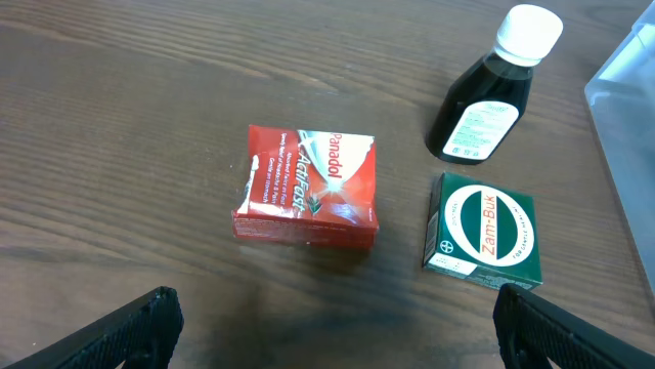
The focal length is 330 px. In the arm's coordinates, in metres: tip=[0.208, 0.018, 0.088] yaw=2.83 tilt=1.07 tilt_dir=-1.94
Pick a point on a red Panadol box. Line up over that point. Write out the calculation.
Red Panadol box: pixel (308, 204)
Where the gripper would land: (307, 355)
Gap right in the picture ≈ -0.005 m
Gap up in the picture ≈ 0.074 m
Picture right, in the arm's axes = (cos(yaw), sin(yaw)) = (cos(2.83), sin(2.83)) = (-0.952, 0.307)
Picture up, in the arm's axes = (-sin(yaw), cos(yaw)) = (-0.307, -0.952)
Move = gap right × picture right + gap up × picture up = -0.005 × (-0.952, 0.307) + 0.074 × (-0.307, -0.952) = (-0.018, -0.072) m
New position = tip + move = (0.208, 0.018) + (-0.018, -0.072) = (0.190, -0.054) m
Distance to move = √((-0.018)² + (-0.072)²) = 0.074 m
Lined up before the move (within 0.02 m)? 0.074 ≥ 0.02, so no
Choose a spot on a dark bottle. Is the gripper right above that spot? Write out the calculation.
Dark bottle: pixel (483, 108)
Where the gripper would land: (307, 355)
Gap right in the picture ≈ 0.103 m
Gap up in the picture ≈ 0.137 m
Picture right, in the arm's axes = (cos(yaw), sin(yaw)) = (cos(2.83), sin(2.83)) = (-0.952, 0.307)
Picture up, in the arm's axes = (-sin(yaw), cos(yaw)) = (-0.307, -0.952)
Move = gap right × picture right + gap up × picture up = 0.103 × (-0.952, 0.307) + 0.137 × (-0.307, -0.952) = (-0.140, -0.099) m
New position = tip + move = (0.208, 0.018) + (-0.140, -0.099) = (0.068, -0.081) m
Distance to move = √((-0.140)² + (-0.099)²) = 0.171 m
Lined up (within 0.02 m)? 0.171 ≥ 0.02, so no
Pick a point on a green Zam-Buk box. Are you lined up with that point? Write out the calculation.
Green Zam-Buk box: pixel (481, 240)
Where the gripper would land: (307, 355)
Gap right in the picture ≈ 0.098 m
Gap up in the picture ≈ 0.060 m
Picture right, in the arm's axes = (cos(yaw), sin(yaw)) = (cos(2.83), sin(2.83)) = (-0.952, 0.307)
Picture up, in the arm's axes = (-sin(yaw), cos(yaw)) = (-0.307, -0.952)
Move = gap right × picture right + gap up × picture up = 0.098 × (-0.952, 0.307) + 0.060 × (-0.307, -0.952) = (-0.112, -0.027) m
New position = tip + move = (0.208, 0.018) + (-0.112, -0.027) = (0.096, -0.009) m
Distance to move = √((-0.112)² + (-0.027)²) = 0.115 m
Lined up (within 0.02 m)? 0.115 ≥ 0.02, so no
